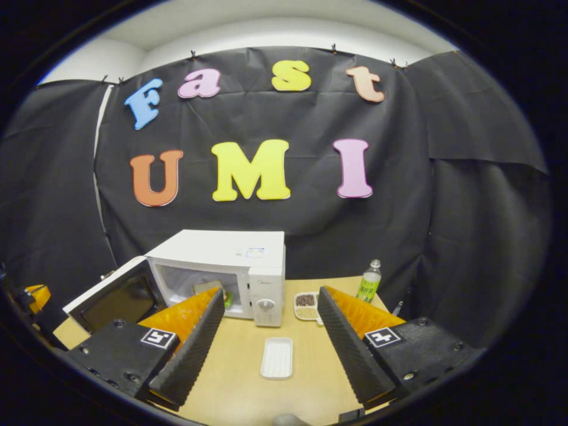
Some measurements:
**So how far away from us is the white rectangular tray at pixel [277, 358] in this picture (inches)?**
Approximately 14 in.

**Which is closest to the camera between the surface at [109, 154] and the green bottle at pixel [368, 283]?**
The green bottle at pixel [368, 283].

**How much distance separates the camera from the surface at [308, 113] (inches)?**
Approximately 30 in.

